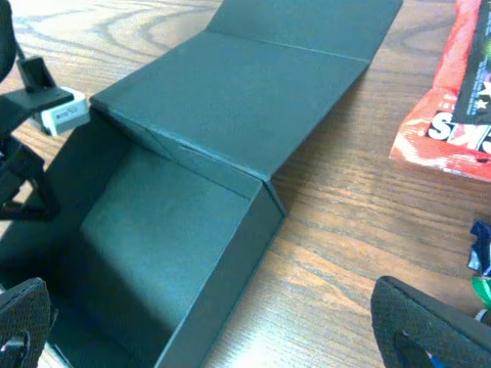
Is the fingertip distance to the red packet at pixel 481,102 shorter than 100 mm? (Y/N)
N.
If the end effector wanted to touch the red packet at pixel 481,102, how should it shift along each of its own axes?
Right 193 mm, up 26 mm and forward 164 mm.
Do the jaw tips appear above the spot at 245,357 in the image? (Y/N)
Y.
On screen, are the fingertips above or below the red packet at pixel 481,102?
Below.
